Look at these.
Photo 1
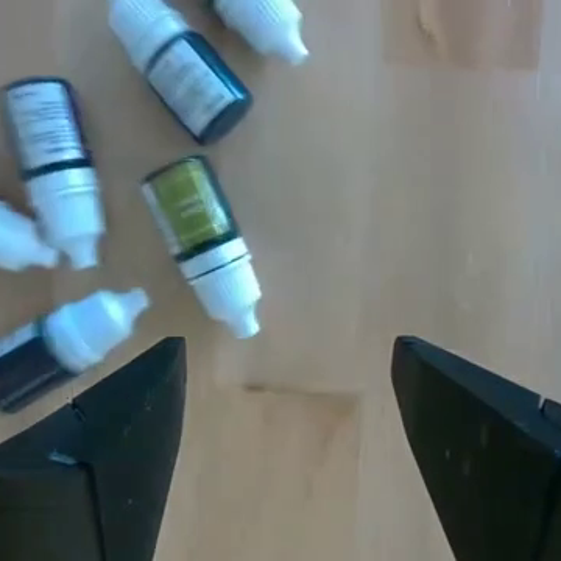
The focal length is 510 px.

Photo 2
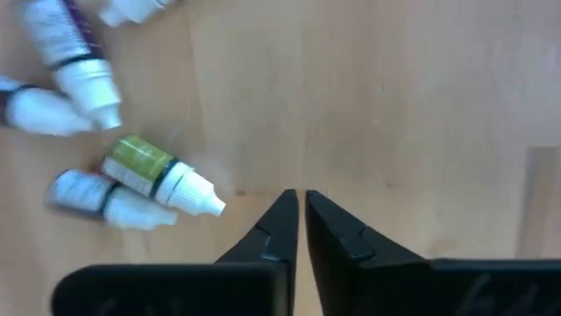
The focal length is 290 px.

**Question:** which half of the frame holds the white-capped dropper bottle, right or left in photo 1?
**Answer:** left

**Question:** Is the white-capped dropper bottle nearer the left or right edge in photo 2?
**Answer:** left

